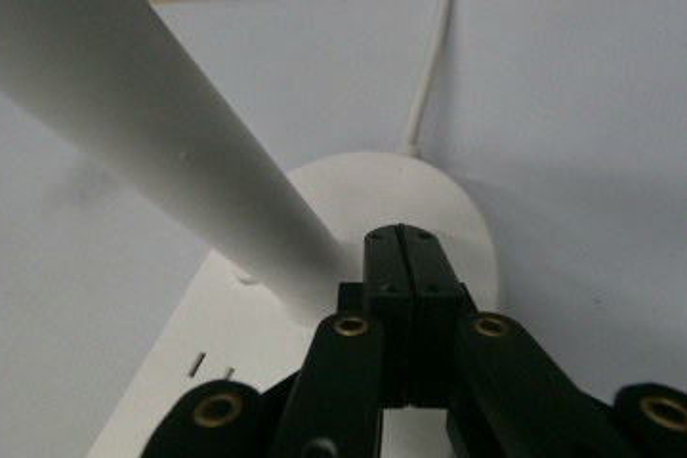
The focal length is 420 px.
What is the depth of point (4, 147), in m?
0.323
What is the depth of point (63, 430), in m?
0.170
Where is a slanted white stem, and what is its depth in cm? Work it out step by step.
Pixel: (178, 163)
Edge pixels: (124, 176), (201, 72)
Span in the image = sqrt((201 - 124)^2 + (176 - 72)^2) = 129 px
Actual span ≈ 2.0 cm
Depth = focal length * actual span / span in the image = 420 * 2.0 / 129 = 6.5 cm
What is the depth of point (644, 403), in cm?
5.5
